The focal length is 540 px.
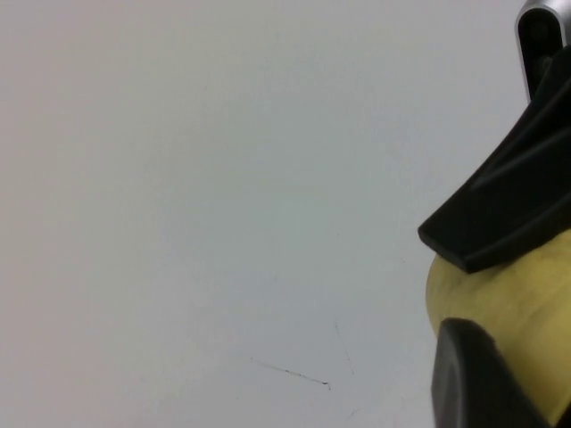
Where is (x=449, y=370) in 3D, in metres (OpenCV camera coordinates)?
(0.029, 0.027, 0.099)

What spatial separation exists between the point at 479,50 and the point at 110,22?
29.8 cm

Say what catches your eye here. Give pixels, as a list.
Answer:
- cup (509, 304)

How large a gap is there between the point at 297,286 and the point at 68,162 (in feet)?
0.679

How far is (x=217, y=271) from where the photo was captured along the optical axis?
0.441 metres

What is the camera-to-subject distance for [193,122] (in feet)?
1.415

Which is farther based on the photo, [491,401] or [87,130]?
[87,130]

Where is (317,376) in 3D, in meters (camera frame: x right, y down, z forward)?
(0.026, 0.133, 0.460)

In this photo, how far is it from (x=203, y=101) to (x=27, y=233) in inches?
6.72

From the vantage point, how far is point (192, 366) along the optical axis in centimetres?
44.4

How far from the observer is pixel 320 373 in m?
0.462

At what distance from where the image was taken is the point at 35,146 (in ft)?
1.376

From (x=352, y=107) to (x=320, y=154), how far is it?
4.7cm

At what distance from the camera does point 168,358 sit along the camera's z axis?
1.448ft

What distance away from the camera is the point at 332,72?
441 mm

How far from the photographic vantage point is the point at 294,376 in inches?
17.80

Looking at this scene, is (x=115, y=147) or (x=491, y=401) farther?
(x=115, y=147)
